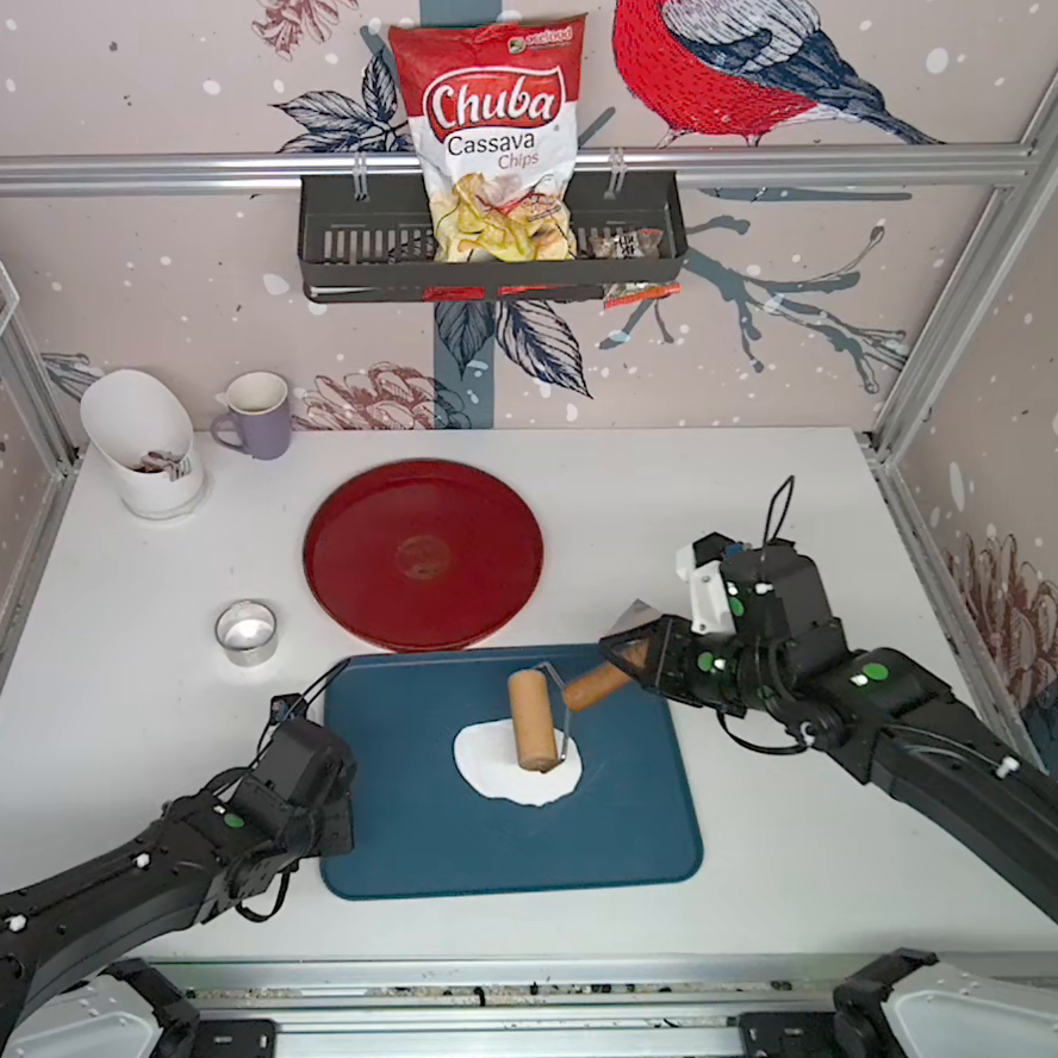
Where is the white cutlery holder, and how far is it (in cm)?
(141, 428), 111.0 cm
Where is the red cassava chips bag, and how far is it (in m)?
(493, 104), 0.812 m
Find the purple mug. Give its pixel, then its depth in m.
(253, 416), 1.162 m
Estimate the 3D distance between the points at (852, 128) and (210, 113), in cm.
70.0
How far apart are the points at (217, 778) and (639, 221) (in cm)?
72.7
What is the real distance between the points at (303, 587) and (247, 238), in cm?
42.7
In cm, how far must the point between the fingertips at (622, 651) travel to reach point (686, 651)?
10.5
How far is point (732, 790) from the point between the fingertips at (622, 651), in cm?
21.9
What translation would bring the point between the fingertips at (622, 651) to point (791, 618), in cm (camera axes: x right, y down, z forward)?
7.4, -5.5, -20.8
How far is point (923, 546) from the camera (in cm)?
117.7
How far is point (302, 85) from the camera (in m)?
0.913
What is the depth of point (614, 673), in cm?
79.5
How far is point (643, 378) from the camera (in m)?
1.234
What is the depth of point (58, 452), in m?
1.258
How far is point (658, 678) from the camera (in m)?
0.709
